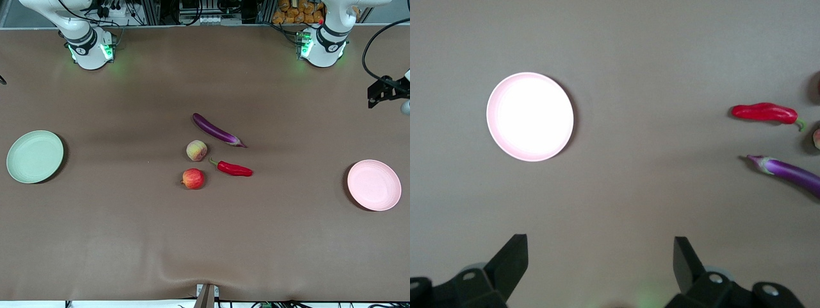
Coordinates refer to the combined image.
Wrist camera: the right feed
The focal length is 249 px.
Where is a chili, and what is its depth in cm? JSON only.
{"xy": [764, 113], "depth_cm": 53.4}
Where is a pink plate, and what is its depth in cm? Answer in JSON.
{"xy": [530, 116], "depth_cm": 57.1}
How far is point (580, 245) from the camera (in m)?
0.646
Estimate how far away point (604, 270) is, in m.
0.660
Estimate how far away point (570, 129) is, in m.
0.561
